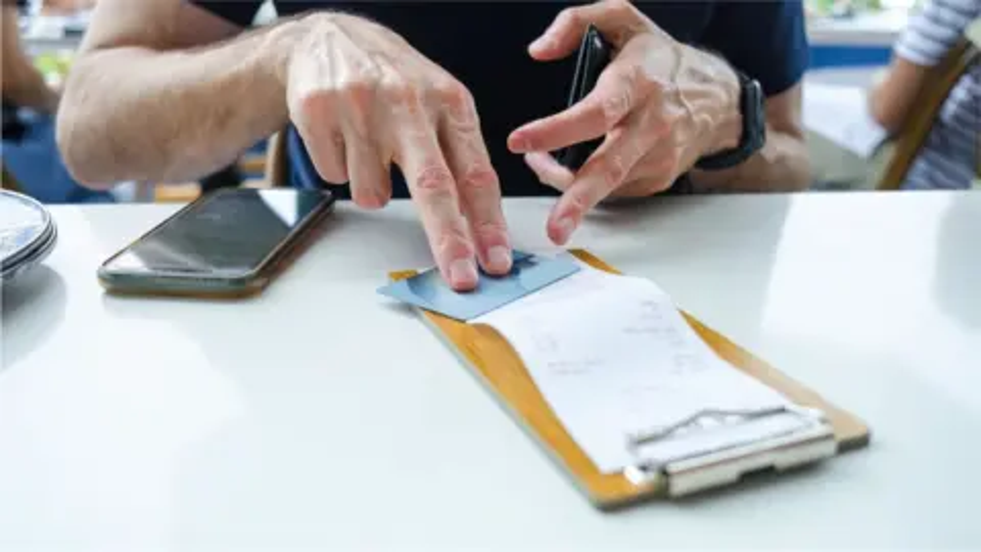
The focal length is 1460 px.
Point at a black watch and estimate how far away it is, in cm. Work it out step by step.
Pixel: (749, 129)
Endpoints: (724, 168), (761, 86)
Apparent size = sqrt((761 - 724)**2 + (168 - 86)**2) = 90 px
Actual size ~ 5.4 cm
Depth = focal length * actual size / apparent size = 1460 * 5.4 / 90 = 87.6 cm
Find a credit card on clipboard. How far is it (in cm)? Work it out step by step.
Pixel: (485, 289)
Endpoints: (381, 293), (579, 268)
Apparent size = sqrt((579 - 381)**2 + (293 - 268)**2) = 200 px
Actual size ~ 9.4 cm
Depth = focal length * actual size / apparent size = 1460 * 9.4 / 200 = 68.6 cm
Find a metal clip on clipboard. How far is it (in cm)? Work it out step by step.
Pixel: (732, 454)
Endpoints: (624, 471), (832, 434)
Apparent size = sqrt((832 - 624)**2 + (471 - 434)**2) = 211 px
Actual size ~ 7.8 cm
Depth = focal length * actual size / apparent size = 1460 * 7.8 / 211 = 54.0 cm
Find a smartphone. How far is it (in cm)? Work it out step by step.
Pixel: (219, 244)
Endpoints: (101, 283), (334, 201)
Apparent size = sqrt((334 - 101)**2 + (283 - 201)**2) = 247 px
Actual size ~ 12.4 cm
Depth = focal length * actual size / apparent size = 1460 * 12.4 / 247 = 73.3 cm
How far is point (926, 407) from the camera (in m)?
0.598
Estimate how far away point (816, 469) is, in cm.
55.3
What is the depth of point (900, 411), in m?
0.594
